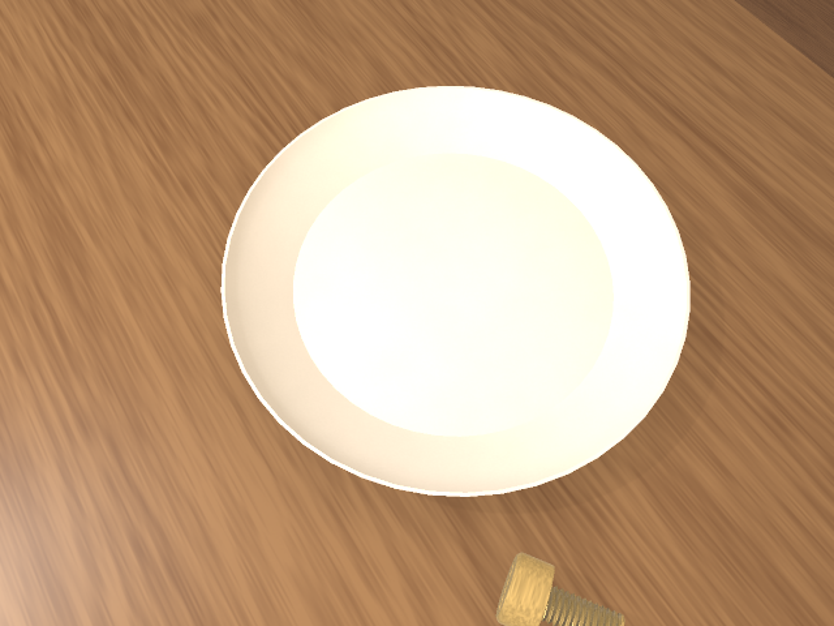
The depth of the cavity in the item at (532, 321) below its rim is 0.6 inches.
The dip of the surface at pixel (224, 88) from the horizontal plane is 0°.
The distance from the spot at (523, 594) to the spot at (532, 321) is 4.0 inches.
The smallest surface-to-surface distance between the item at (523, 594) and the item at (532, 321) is 0.8 inches.
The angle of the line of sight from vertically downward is 26°.
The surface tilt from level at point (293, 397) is 34°.
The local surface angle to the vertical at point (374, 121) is 54°.
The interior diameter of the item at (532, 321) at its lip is 6.9 inches.
